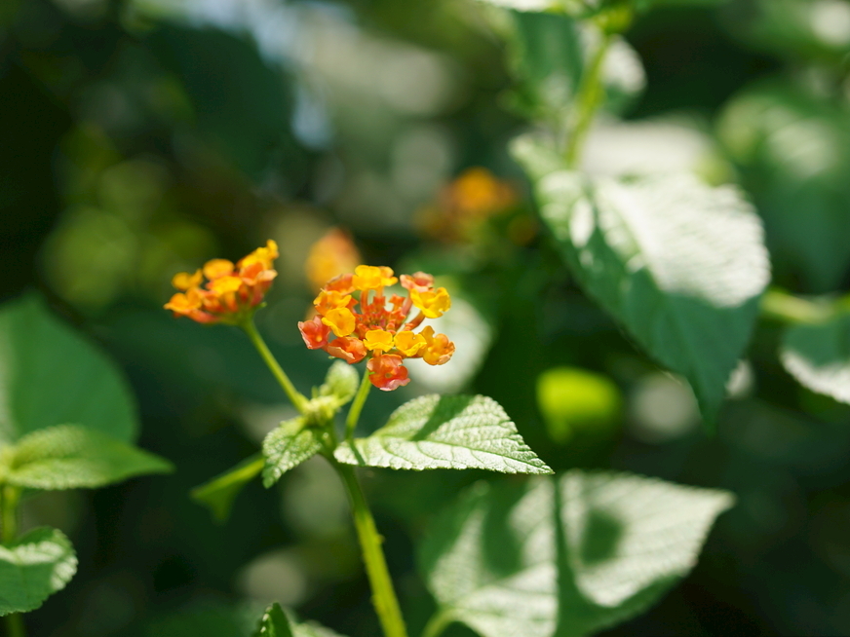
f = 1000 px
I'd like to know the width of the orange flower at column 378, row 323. 2.6 centimetres
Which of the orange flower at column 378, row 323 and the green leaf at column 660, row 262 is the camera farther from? The green leaf
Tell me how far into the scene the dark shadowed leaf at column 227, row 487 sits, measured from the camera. 20.7 centimetres
